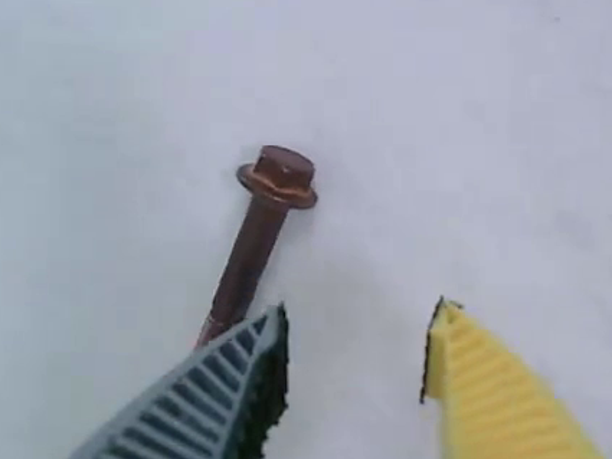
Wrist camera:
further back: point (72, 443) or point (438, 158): Point (72, 443).
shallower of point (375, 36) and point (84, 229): Point (375, 36).
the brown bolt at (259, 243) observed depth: 17 centimetres.
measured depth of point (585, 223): 15 centimetres.
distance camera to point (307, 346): 18 centimetres.
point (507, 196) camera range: 16 centimetres.
